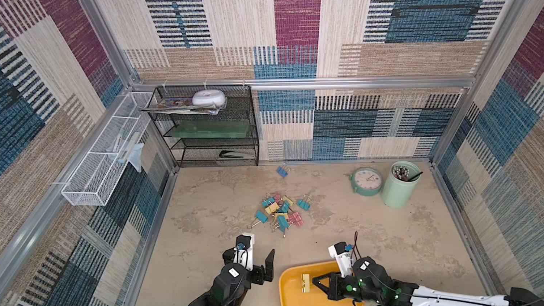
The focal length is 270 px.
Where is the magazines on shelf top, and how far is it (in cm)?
(181, 105), 93.3 cm
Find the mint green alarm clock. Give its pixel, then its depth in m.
(364, 181), 1.125 m
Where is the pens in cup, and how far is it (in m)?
(403, 173), 0.951 m
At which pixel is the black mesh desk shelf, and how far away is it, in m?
(213, 125), 1.091 m
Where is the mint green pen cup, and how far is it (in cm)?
(398, 190), 99.0 cm
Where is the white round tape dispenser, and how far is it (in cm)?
(205, 98), 91.3 cm
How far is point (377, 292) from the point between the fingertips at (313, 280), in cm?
21.4
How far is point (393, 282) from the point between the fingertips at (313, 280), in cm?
22.9
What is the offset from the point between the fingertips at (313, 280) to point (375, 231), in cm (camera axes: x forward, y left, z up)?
20.9, -24.3, 10.7
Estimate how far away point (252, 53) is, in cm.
88.8
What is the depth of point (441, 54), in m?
0.906
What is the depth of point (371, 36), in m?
0.853
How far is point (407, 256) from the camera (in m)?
0.949
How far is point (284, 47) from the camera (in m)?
0.875
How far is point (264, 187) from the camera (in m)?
1.146
